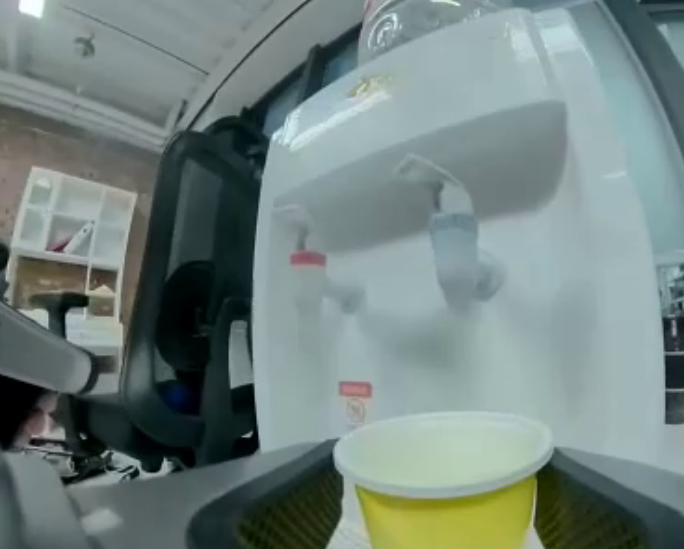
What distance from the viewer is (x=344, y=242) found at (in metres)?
0.23

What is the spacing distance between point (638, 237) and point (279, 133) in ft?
1.00

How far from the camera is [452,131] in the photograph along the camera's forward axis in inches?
5.97

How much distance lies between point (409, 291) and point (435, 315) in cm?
2.6

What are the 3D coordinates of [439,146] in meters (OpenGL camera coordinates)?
(0.054, 0.080, -0.159)

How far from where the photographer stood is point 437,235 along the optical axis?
126 millimetres

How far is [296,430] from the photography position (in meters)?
0.22

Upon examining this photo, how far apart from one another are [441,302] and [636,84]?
1129 millimetres

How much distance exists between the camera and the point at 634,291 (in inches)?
3.04

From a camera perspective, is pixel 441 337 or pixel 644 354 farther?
pixel 441 337

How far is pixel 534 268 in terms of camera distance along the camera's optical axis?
0.14 m

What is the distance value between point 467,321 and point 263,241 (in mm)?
192

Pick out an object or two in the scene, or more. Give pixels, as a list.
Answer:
- yellow cup (441, 535)

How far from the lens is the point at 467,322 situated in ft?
0.52

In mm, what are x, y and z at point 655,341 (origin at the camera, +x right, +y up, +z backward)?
(127, -24, -67)

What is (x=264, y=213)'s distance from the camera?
274 millimetres

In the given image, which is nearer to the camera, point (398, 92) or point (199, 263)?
point (398, 92)
